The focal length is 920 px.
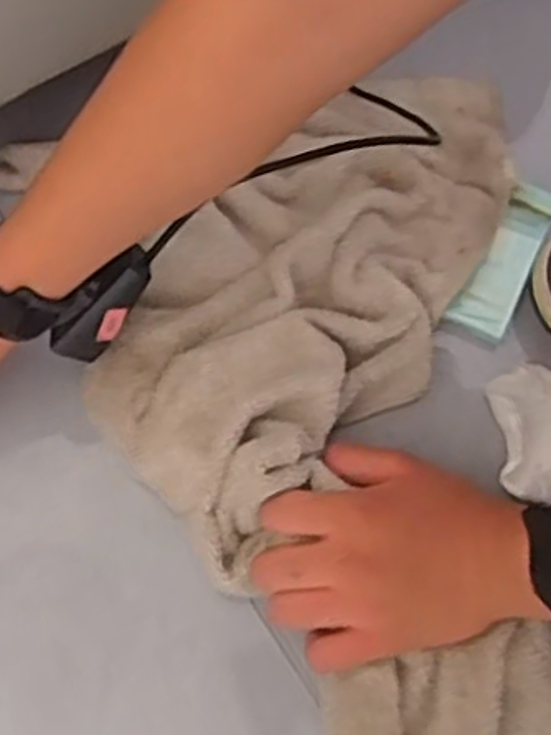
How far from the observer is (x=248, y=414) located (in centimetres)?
50.3

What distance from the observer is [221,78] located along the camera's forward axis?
351 millimetres

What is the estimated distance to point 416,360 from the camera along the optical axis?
1.789ft

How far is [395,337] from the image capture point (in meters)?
0.544

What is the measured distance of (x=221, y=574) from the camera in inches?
19.44

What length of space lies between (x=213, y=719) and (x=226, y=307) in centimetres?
22.9

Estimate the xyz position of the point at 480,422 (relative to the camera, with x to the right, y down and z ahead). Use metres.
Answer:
(0.122, 0.033, 0.548)

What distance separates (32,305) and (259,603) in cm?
20.0

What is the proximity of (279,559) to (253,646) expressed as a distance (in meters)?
0.061

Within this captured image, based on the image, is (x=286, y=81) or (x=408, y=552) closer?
(x=286, y=81)

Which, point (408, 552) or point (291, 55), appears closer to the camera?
point (291, 55)

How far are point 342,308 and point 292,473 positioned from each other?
0.116 m

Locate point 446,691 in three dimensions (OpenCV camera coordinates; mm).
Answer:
(88, 167, 481)

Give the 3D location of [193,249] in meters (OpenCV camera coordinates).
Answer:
(-0.051, -0.073, 0.569)

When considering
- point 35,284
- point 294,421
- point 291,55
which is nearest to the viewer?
point 291,55

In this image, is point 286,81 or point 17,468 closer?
point 286,81

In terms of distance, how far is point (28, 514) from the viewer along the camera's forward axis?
1.722 ft

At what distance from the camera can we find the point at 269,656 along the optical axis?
0.509 meters

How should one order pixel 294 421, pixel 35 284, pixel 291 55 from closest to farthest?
1. pixel 291 55
2. pixel 35 284
3. pixel 294 421

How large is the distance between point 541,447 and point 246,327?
184mm

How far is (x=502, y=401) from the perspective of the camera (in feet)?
1.736

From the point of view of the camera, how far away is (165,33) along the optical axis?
35.6 centimetres

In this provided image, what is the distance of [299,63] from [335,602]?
26.9 centimetres
